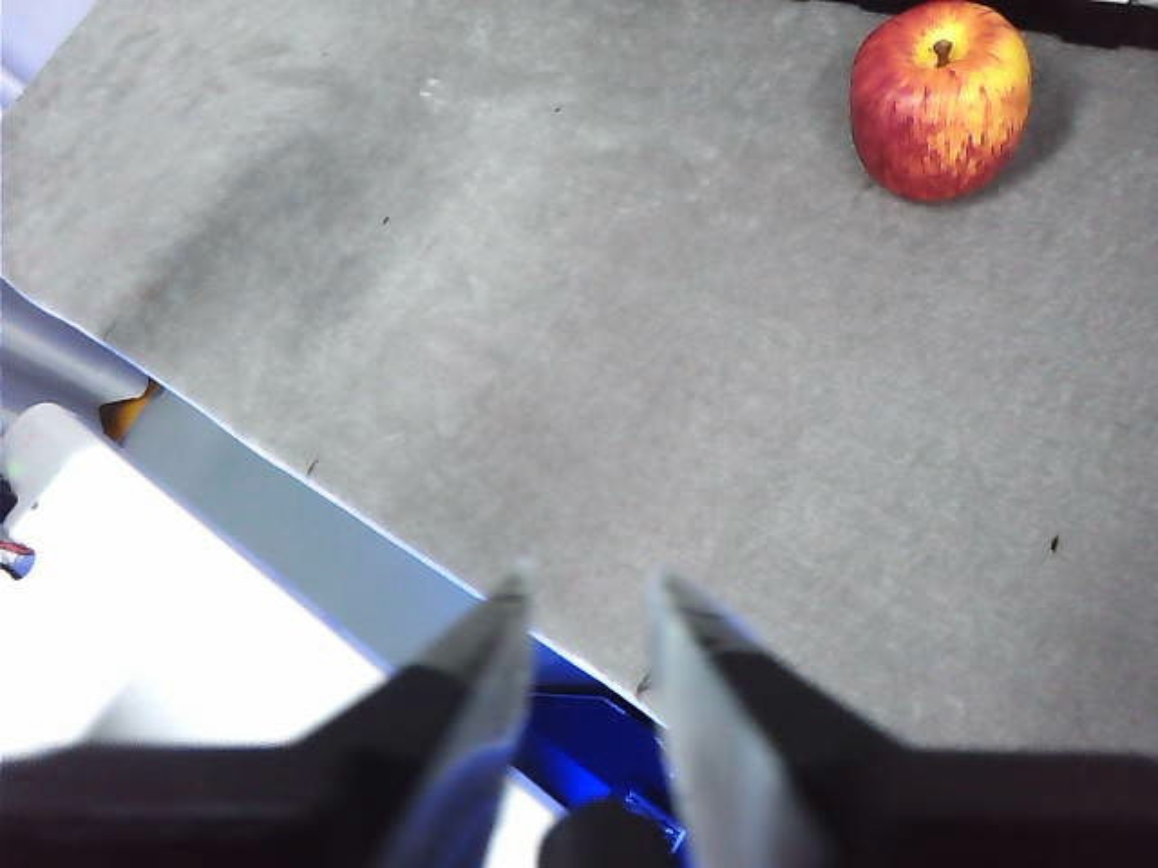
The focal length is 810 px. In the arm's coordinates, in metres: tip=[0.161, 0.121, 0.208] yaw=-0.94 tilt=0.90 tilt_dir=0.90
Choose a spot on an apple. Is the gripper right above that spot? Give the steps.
Apple: at (938, 94)
Where the gripper would land: (761, 743)
Gap right in the picture ≈ 0.097 m
Gap up in the picture ≈ 0.223 m
Picture right, in the arm's axes = (cos(yaw), sin(yaw)) = (cos(-0.94), sin(-0.94)) = (0.590, -0.808)
Picture up, in the arm's axes = (-sin(yaw), cos(yaw)) = (0.808, 0.590)
Move = gap right × picture right + gap up × picture up = 0.097 × (0.590, -0.808) + 0.223 × (0.808, 0.590) = (0.237, 0.053) m
Goal = tip + move = (0.161, 0.121) + (0.237, 0.053) = (0.398, 0.174) m
Length of the move = √(0.237² + 0.053²) = 0.243 m
Lined up (within 0.02 m)? 0.243 ≥ 0.02, so no
